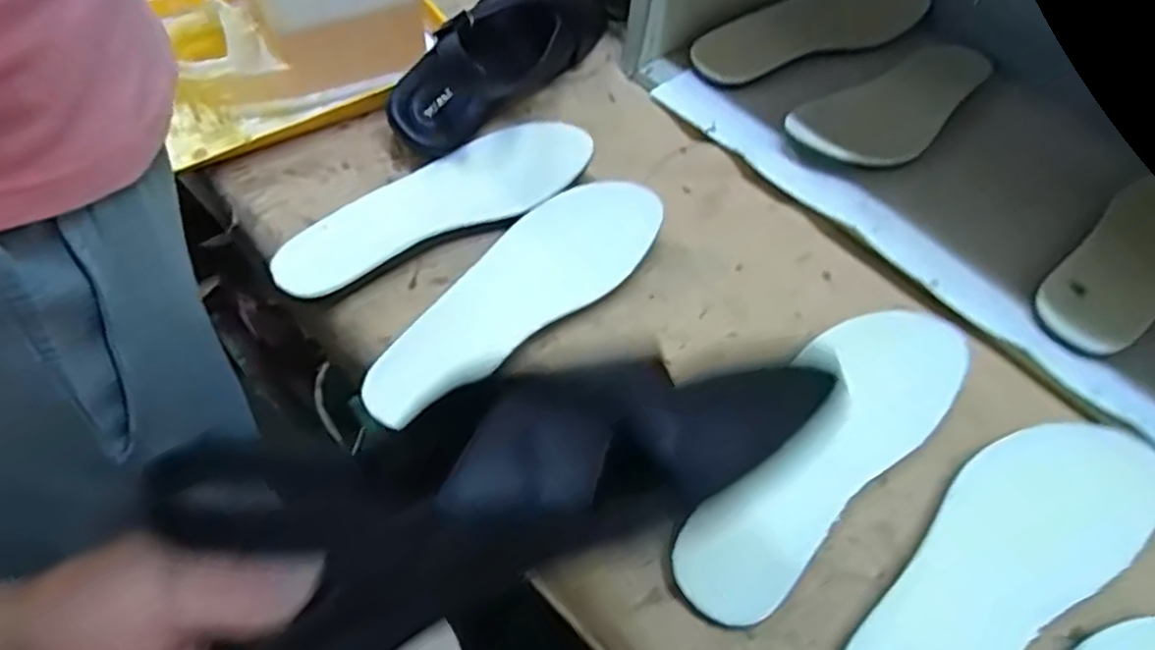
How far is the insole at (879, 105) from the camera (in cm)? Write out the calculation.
Endpoints: (803, 145), (988, 59)
Real size ~ 17.0 cm
Size in pixels = sqrt((988 - 803)**2 + (145 - 59)**2) = 204 px
Focal length ~ 720 px
Depth = focal length * real size / size in pixels = 720 * 17.0 / 204 = 60.0 cm
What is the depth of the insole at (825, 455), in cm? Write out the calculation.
Endpoints: (935, 316), (684, 600)
Real size ~ 22.5 cm
Size in pixels = sqrt((935 - 684)**2 + (600 - 316)**2) = 379 px
Depth = focal length * real size / size in pixels = 720 * 22.5 / 379 = 42.7 cm
